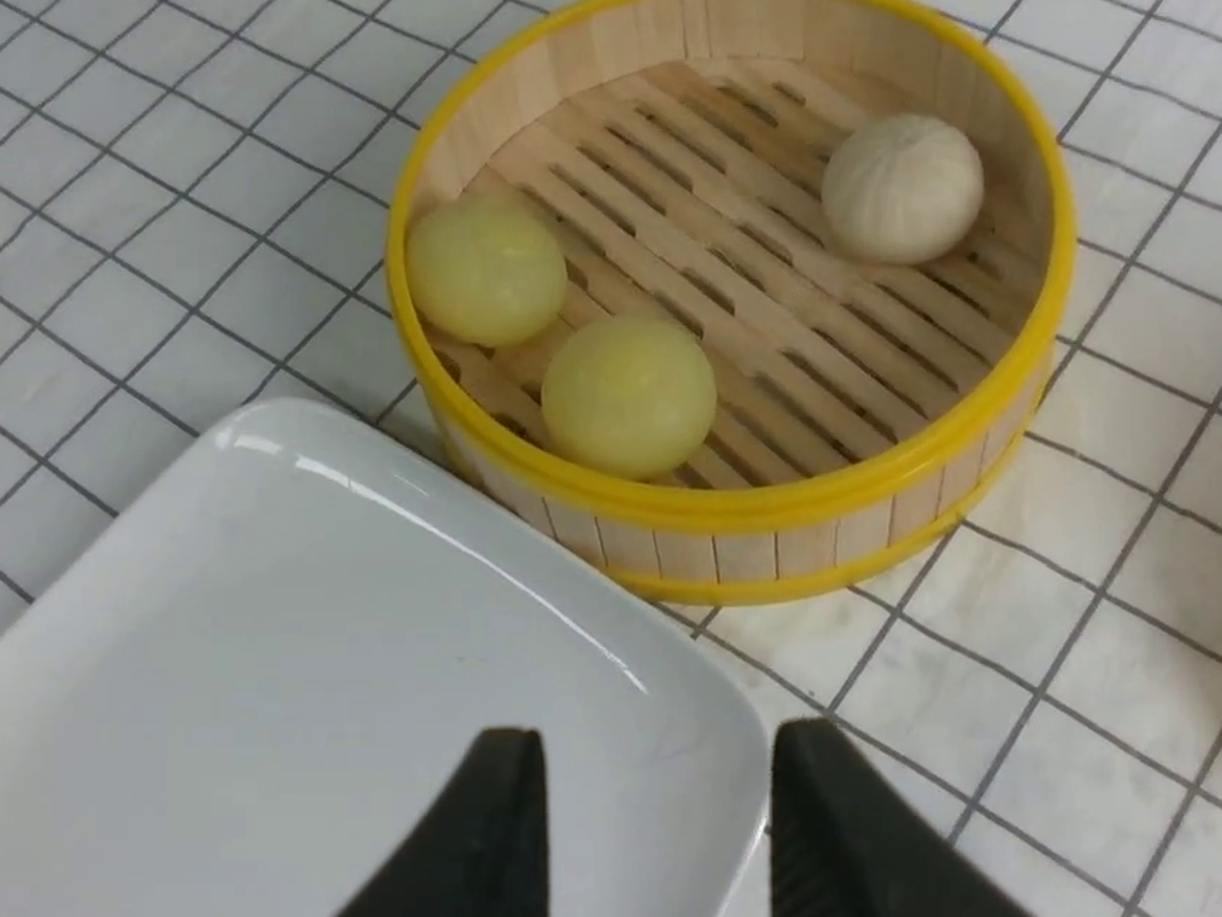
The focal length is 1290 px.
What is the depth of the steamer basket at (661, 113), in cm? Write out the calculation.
Actual size ≈ 23.1 cm
Edge pixels: (456, 87), (1011, 448)
Apparent size = √((1011 - 456)² + (448 - 87)²) = 662 px
Distance = focal length · actual size / apparent size = 1290 · 23.1 / 662 = 45.0 cm
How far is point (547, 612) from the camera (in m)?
0.419
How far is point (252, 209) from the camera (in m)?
0.542
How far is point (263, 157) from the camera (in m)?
0.556
